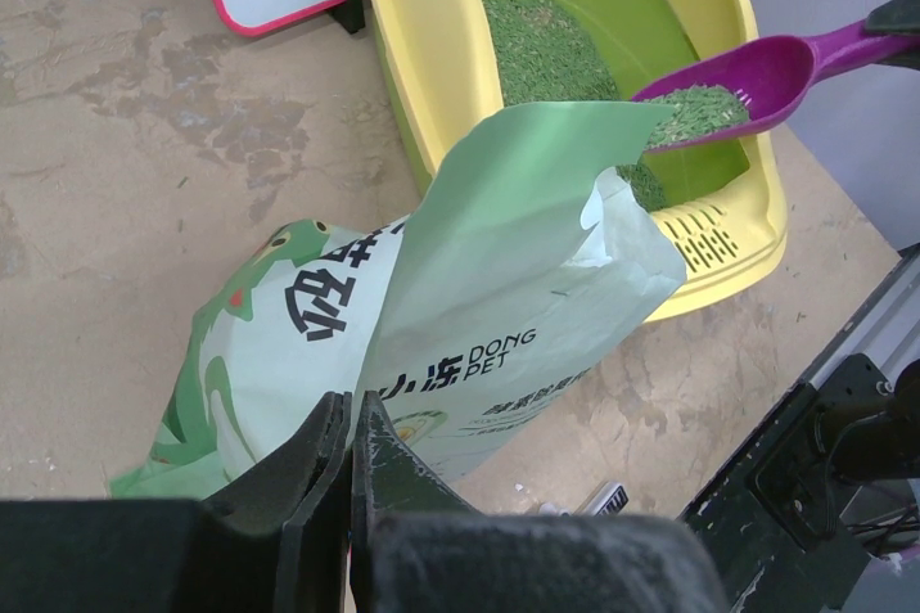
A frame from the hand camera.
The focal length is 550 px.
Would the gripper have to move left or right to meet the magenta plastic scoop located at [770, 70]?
right
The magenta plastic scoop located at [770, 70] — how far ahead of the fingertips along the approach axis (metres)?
0.274 metres
